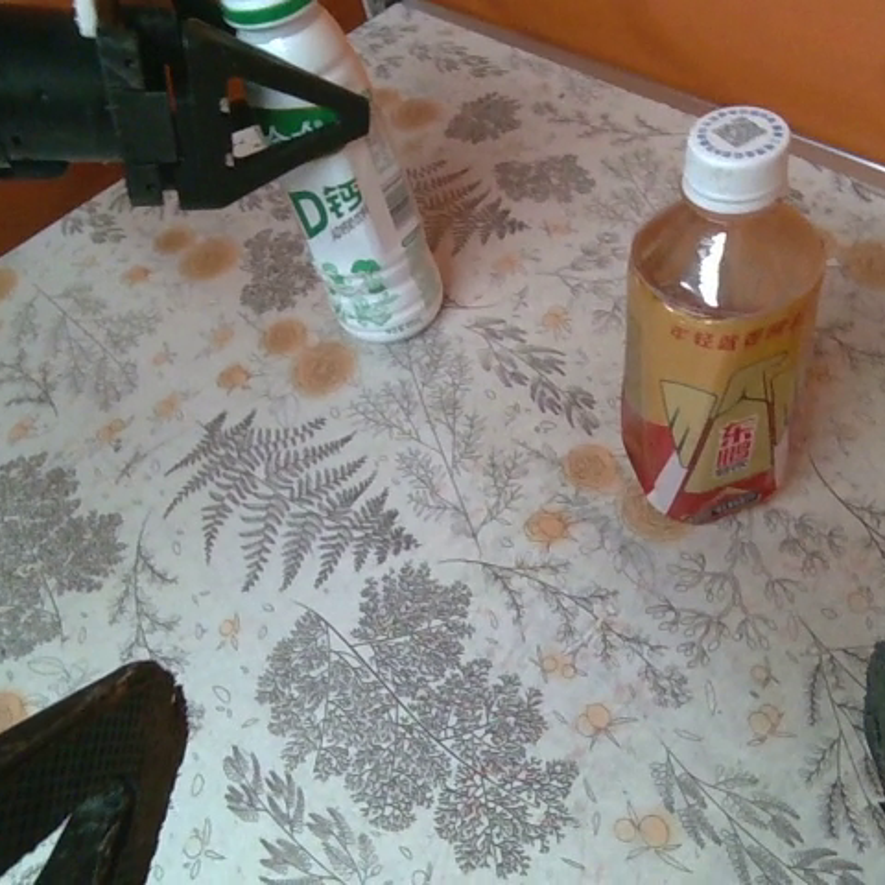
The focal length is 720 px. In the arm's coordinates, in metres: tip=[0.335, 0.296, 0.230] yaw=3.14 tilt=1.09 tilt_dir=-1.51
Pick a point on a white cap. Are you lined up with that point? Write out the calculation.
White cap: pixel (736, 148)
Spot straight below the gripper: (598, 861)
Error right in the picture ≈ 0.061 m
Error up in the picture ≈ 0.159 m
Picture right, in the arm's axes = (cos(yaw), sin(yaw)) = (cos(3.14), sin(3.14)) = (-1.000, 0.002)
Picture up, in the arm's axes = (-sin(yaw), cos(yaw)) = (-0.002, -1.000)
Move = error right * picture right + error up * picture up = 0.061 * (-1.000, 0.002) + 0.159 * (-0.002, -1.000) = (-0.061, -0.159) m
New position = tip + move = (0.335, 0.296) + (-0.061, -0.159) = (0.274, 0.137) m
Length of the move = sqrt((-0.061)^2 + (-0.159)^2) = 0.170 m
Lined up (within 0.02 m)? 0.170 >= 0.02, so no
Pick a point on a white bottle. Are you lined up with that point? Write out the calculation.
White bottle: pixel (351, 194)
Spot straight below the gripper: (598, 861)
Error right in the picture ≈ -0.091 m
Error up in the picture ≈ 0.274 m
Picture right, in the arm's axes = (cos(yaw), sin(yaw)) = (cos(3.14), sin(3.14)) = (-1.000, 0.002)
Picture up, in the arm's axes = (-sin(yaw), cos(yaw)) = (-0.002, -1.000)
Move = error right * picture right + error up * picture up = -0.091 * (-1.000, 0.002) + 0.274 * (-0.002, -1.000) = (0.090, -0.274) m
New position = tip + move = (0.335, 0.296) + (0.090, -0.274) = (0.425, 0.022) m
Length of the move = sqrt(0.090^2 + (-0.274)^2) = 0.288 m
Lined up (within 0.02 m)? 0.288 >= 0.02, so no
